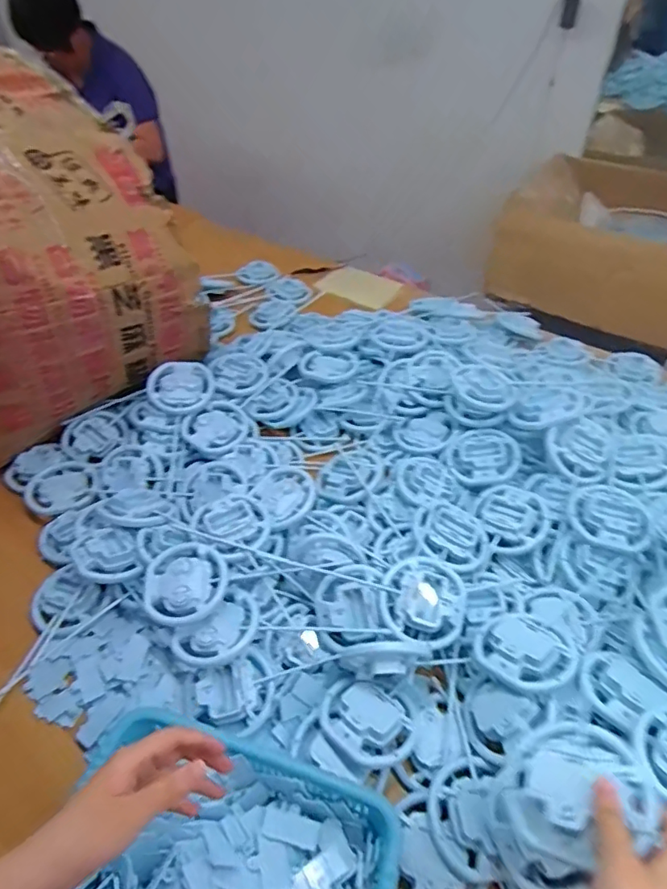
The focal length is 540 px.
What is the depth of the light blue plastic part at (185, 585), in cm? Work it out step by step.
Endpoints: (143, 584), (227, 584)
Physical size ≈ 10.6 cm
Size in the image = 227 − 143 = 84 px
Depth = focal length × physical size ÷ size in the image = 540 × 10.6 ÷ 84 = 68.1 cm
